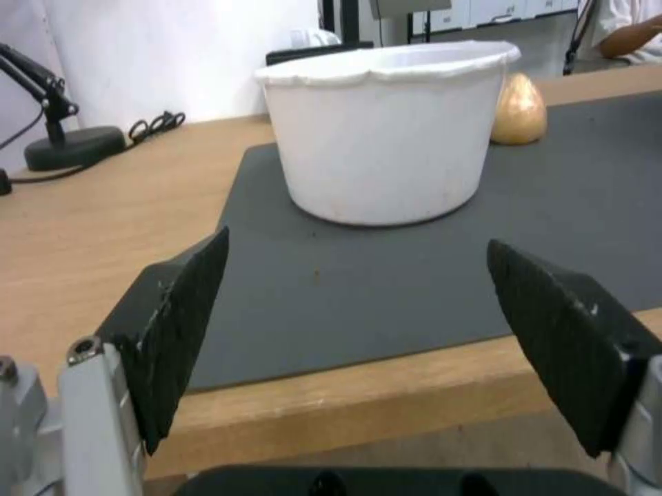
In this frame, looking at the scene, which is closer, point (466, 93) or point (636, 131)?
point (466, 93)

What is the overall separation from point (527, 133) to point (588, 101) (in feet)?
0.866

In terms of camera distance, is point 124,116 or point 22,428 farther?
point 124,116

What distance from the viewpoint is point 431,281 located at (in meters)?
0.229

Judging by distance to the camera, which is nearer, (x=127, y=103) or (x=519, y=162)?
(x=519, y=162)

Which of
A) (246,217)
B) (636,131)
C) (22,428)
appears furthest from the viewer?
(636,131)

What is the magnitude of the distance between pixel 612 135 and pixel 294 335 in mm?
460

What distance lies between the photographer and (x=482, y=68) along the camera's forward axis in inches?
9.25

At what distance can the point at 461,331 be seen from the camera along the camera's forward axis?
0.626ft

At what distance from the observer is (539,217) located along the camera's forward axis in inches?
11.04

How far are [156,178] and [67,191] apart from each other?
0.120 metres

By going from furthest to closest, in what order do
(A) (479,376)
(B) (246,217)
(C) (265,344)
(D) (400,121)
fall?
(B) (246,217), (D) (400,121), (C) (265,344), (A) (479,376)

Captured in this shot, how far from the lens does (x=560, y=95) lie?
62.3cm

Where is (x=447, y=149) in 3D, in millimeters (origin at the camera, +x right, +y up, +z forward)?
(91, 59, 261)

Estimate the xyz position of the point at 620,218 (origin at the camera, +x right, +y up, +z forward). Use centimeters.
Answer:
(23.4, 1.9, 26.7)

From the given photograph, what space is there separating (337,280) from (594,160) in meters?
0.321

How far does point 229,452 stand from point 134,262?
186mm

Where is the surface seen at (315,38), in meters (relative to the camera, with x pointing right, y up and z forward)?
(-0.029, 0.315, 0.664)

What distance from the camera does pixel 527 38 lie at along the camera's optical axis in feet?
9.463

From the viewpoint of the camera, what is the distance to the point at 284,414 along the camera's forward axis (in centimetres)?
16.4

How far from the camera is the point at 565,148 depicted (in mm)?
400

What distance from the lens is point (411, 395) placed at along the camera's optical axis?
0.165 meters

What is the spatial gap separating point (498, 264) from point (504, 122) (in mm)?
341
